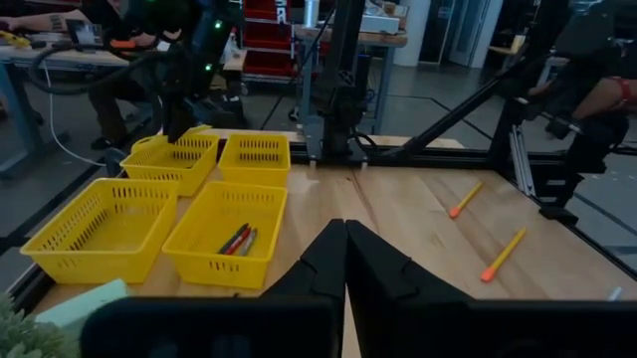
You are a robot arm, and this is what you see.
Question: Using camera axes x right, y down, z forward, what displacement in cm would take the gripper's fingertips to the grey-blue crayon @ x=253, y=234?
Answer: -10.2, 5.2, 33.1

